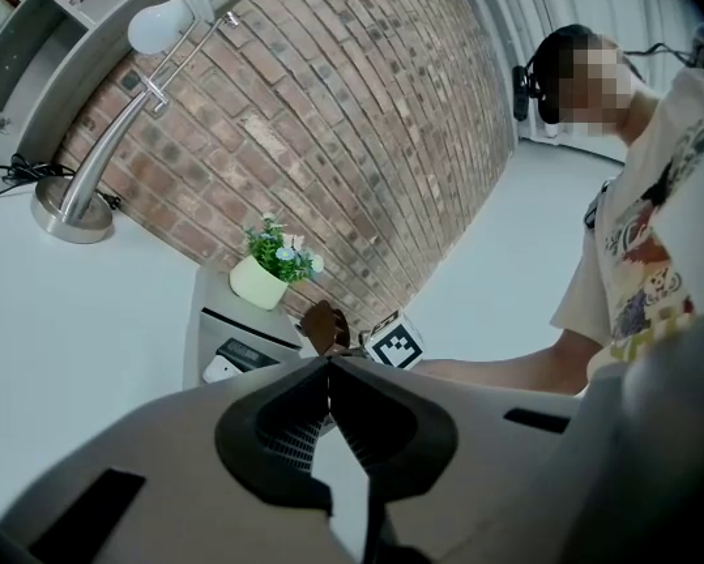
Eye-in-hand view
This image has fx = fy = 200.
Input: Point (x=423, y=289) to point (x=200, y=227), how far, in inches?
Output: Approximately 41.9 in.
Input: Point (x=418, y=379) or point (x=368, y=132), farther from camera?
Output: Point (x=368, y=132).
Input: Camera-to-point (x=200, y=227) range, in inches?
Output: Approximately 14.8 in.
